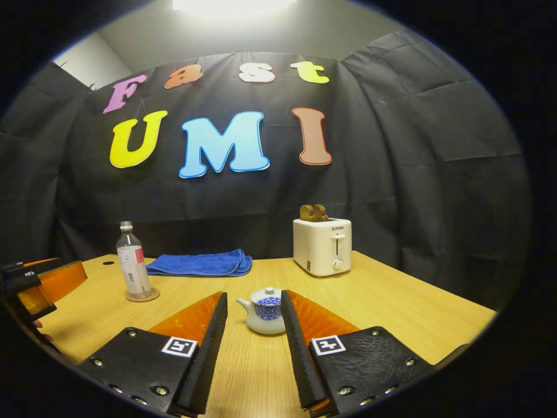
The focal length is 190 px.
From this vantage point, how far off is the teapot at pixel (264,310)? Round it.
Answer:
~22 cm
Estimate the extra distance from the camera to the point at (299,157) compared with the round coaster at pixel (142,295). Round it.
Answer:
~43 cm
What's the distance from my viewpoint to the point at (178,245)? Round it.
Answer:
~64 cm
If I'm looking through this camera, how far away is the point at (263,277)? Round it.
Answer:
~49 cm
